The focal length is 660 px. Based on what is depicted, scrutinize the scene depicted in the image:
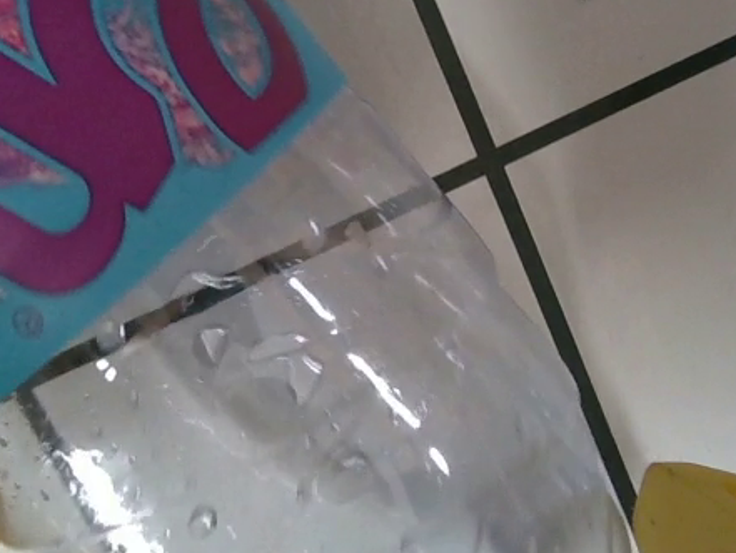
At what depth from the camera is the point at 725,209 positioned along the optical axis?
13.8 centimetres

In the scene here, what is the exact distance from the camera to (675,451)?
5.74 inches

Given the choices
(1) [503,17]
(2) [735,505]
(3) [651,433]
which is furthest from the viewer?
(3) [651,433]

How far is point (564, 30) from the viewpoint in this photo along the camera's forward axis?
0.127 metres

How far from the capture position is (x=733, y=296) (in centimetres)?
14.2

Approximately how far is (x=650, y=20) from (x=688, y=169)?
3.0 cm

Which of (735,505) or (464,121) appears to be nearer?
(735,505)

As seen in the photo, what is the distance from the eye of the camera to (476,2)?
123 mm

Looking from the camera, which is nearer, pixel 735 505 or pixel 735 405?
pixel 735 505

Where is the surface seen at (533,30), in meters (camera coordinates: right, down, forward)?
(0.031, -0.046, 0.126)

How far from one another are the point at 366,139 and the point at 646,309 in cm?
6.7

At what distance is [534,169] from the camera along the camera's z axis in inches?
5.13

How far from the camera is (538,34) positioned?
126 millimetres

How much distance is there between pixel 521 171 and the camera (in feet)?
0.426

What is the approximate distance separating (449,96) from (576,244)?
1.53 inches

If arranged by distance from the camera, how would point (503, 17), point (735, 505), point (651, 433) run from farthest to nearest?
point (651, 433)
point (503, 17)
point (735, 505)

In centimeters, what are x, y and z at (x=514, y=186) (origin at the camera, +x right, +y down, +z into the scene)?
(2.8, -1.8, 13.0)

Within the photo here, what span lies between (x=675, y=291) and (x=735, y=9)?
56mm

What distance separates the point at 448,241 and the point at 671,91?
0.053 metres

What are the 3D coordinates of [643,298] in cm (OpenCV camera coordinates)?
(5.5, 0.4, 13.9)

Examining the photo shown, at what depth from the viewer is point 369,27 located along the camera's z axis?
121mm

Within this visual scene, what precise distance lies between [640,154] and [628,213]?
0.038 feet
